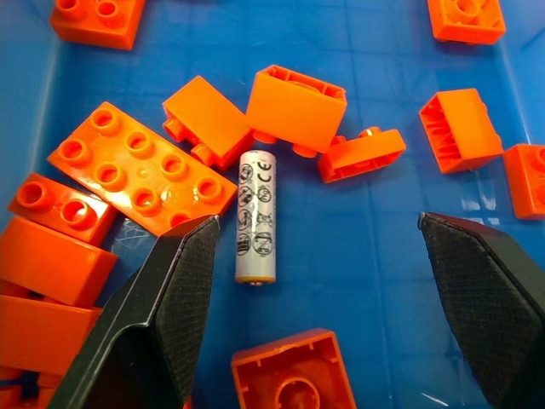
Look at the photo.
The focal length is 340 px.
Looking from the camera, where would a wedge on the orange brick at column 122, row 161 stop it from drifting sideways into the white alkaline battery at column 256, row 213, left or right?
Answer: right
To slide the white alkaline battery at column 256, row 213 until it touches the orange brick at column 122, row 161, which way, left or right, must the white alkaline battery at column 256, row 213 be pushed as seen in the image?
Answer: left
